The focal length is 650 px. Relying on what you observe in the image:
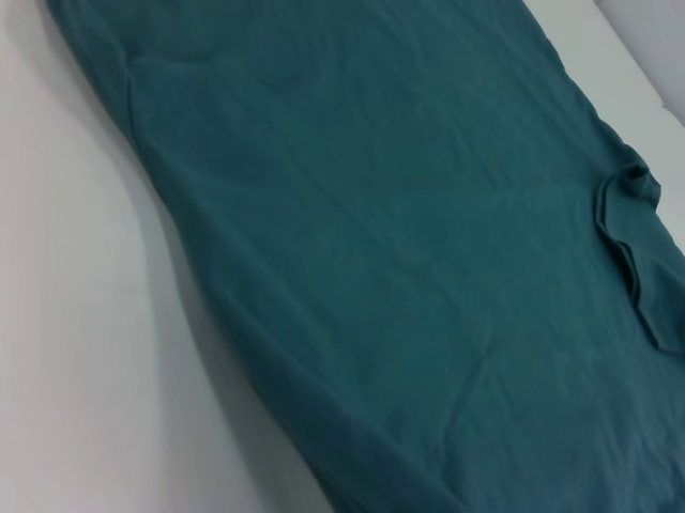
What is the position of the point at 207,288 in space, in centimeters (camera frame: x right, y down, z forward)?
(-4.6, 1.0, 23.6)

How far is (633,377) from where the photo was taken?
1.262 feet

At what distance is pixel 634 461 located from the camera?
334mm

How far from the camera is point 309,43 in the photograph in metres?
0.377

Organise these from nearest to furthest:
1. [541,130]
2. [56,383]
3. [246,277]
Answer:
1. [56,383]
2. [246,277]
3. [541,130]

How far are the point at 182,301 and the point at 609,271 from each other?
12.94 inches

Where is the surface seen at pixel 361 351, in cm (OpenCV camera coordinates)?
(1.0, 3.6, 26.1)

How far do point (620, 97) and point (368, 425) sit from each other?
0.639 m

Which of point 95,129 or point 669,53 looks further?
point 669,53

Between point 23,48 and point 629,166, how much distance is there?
0.475 metres

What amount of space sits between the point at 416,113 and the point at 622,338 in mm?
189

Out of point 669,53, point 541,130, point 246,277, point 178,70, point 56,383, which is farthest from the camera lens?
point 669,53

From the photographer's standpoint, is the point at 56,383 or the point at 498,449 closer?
the point at 56,383

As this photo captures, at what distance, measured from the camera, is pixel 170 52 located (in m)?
0.296

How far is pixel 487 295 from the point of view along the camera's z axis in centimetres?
34.0

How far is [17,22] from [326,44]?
0.595 ft

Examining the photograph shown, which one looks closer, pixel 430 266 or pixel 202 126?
pixel 202 126

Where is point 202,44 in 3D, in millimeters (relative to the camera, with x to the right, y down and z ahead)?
(-63, -104, 315)

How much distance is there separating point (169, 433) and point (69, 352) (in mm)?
39

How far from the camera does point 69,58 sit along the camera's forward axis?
26.2 centimetres

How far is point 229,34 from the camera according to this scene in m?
0.332

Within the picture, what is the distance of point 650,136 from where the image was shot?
0.725 meters

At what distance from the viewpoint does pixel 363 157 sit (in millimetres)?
341
